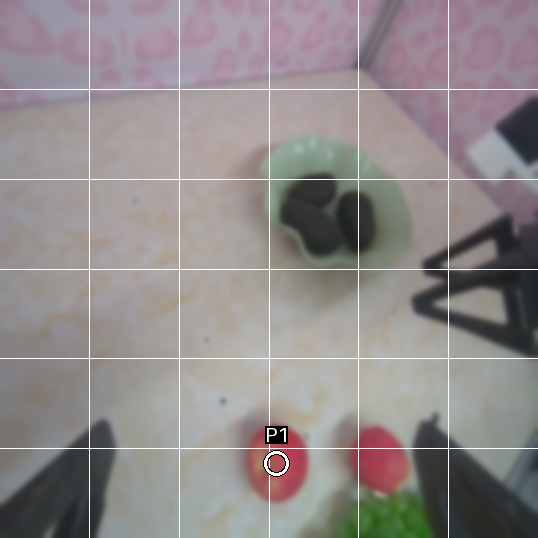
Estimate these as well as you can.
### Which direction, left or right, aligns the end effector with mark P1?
Right

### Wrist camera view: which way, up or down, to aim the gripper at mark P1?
Down

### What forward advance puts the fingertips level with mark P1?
99 millimetres

